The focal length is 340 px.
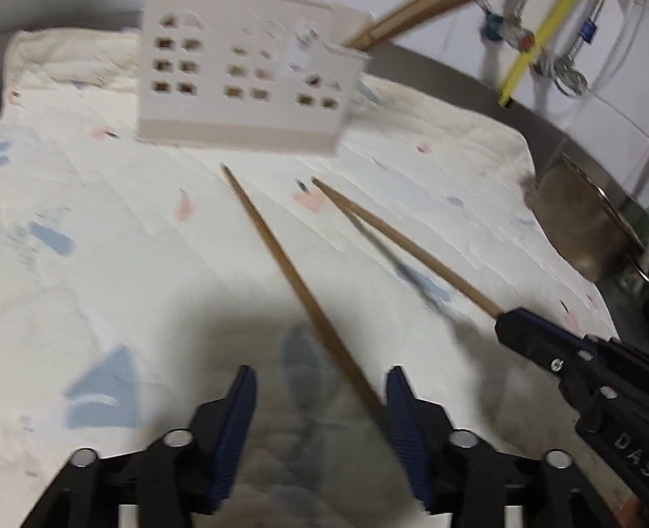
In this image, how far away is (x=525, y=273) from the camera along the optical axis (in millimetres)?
285

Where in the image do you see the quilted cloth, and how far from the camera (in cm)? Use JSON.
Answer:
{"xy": [46, 319], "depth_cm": 12.8}

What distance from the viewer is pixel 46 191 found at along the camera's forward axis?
7.16 inches

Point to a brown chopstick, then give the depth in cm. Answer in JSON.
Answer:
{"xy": [296, 286], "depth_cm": 18.9}

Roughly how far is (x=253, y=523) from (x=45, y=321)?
0.463 ft

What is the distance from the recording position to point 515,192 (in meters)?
0.428

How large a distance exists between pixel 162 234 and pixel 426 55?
1.297ft

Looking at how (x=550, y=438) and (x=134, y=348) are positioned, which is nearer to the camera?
(x=134, y=348)

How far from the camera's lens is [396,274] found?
224mm

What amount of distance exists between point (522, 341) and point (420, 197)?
0.204m

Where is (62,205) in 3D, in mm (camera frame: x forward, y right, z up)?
(179, -183, 45)

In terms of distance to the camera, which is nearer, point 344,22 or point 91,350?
point 91,350

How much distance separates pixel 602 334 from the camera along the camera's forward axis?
270 millimetres

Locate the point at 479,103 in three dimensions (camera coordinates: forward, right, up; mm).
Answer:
(408, 223, 237)

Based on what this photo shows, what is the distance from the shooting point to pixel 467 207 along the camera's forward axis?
13.05 inches

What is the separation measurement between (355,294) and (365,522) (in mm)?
128

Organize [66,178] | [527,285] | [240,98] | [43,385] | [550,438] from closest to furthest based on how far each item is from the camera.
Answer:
[43,385], [550,438], [66,178], [240,98], [527,285]

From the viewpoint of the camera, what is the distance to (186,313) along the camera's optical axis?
0.160 m

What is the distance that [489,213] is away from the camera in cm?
34.2
